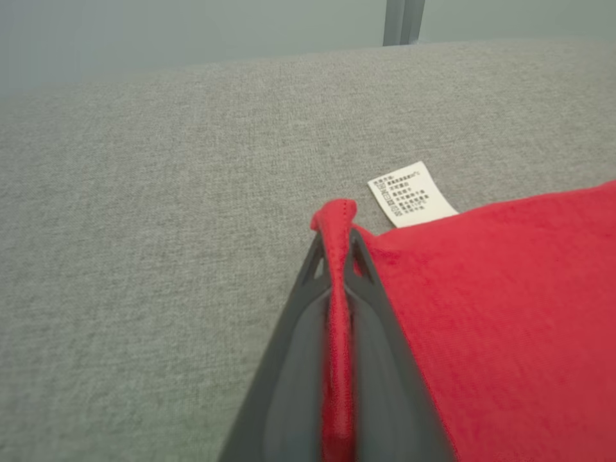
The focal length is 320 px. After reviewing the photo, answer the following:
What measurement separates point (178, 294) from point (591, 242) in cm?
14.6

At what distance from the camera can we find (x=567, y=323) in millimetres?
89

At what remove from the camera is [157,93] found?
0.194m

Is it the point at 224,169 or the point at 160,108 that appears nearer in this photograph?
the point at 224,169

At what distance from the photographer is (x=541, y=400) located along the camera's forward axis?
0.257 ft

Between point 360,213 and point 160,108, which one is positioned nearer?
point 360,213

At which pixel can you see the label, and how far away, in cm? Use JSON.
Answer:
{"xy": [412, 194], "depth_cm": 12.6}

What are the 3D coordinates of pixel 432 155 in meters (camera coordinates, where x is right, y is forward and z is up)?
(0.057, 0.140, 0.035)

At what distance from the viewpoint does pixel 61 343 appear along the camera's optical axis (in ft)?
0.331

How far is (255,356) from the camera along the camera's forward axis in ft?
0.309

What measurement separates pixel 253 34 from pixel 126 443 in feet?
1.796

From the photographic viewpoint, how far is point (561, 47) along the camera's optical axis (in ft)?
0.657

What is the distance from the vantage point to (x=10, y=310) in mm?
109

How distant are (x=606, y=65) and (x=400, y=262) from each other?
0.707 feet

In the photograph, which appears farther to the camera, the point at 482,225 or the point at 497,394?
the point at 482,225

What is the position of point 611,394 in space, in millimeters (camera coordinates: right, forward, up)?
(82, 77, -44)

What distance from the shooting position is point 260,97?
0.183 metres

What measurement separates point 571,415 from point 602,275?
50 millimetres
